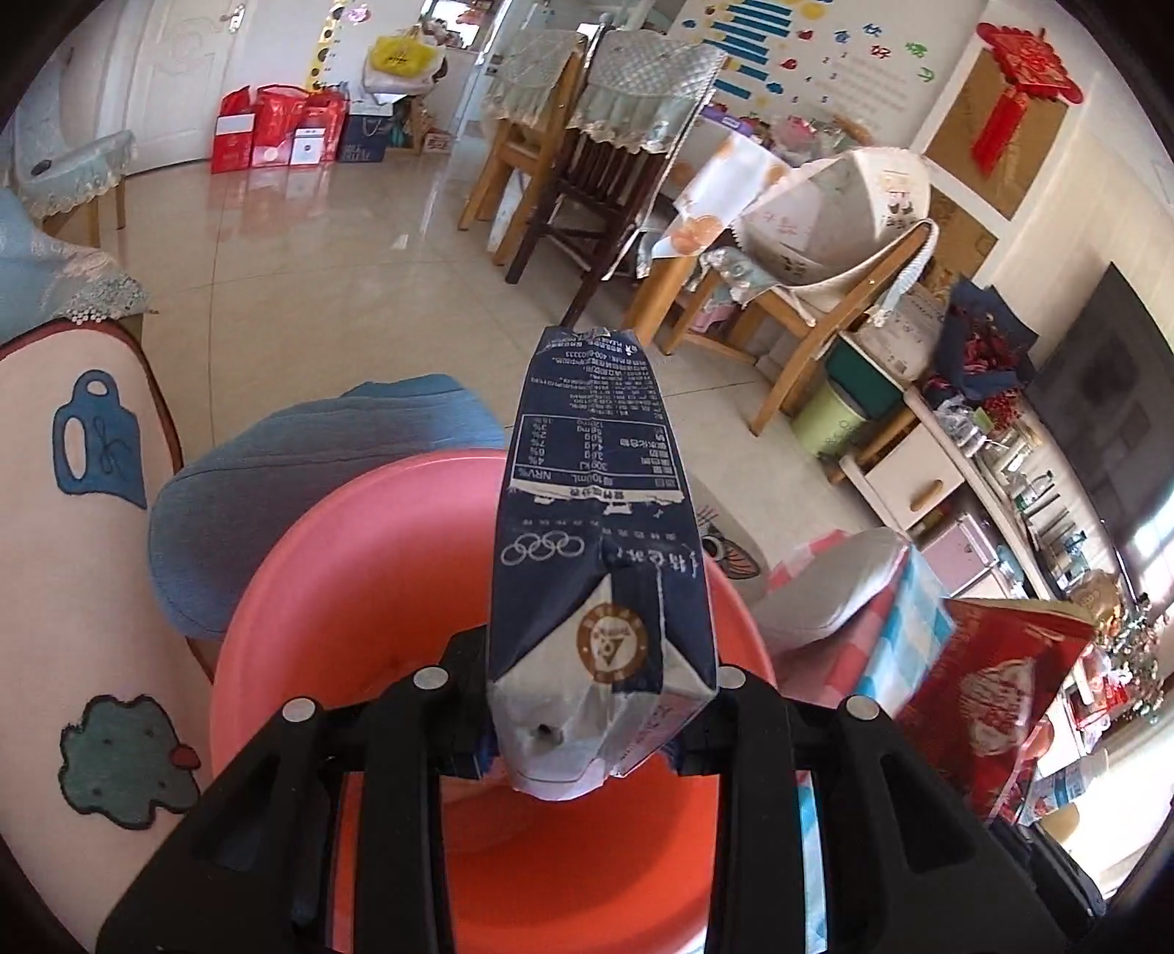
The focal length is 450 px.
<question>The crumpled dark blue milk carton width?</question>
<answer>around 38mm</answer>
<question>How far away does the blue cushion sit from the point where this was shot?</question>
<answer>around 186mm</answer>
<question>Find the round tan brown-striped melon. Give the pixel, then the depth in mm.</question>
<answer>not in the image</answer>
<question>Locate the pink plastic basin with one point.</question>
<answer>345,588</answer>
